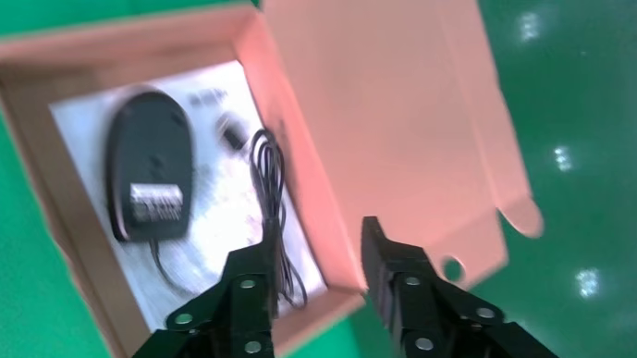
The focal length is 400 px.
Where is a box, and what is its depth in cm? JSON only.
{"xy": [62, 184], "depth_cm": 27.9}
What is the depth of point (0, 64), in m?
0.247
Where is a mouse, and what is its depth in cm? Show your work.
Pixel: (148, 165)
Endpoints: (149, 91), (149, 241)
Size in pixels = 241 − 91 = 150 px
Actual size ≈ 11.1 cm
Depth = focal length × actual size ÷ size in pixels = 400 × 11.1 ÷ 150 = 29.6 cm
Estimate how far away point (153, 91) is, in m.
0.302
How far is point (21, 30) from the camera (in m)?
0.279
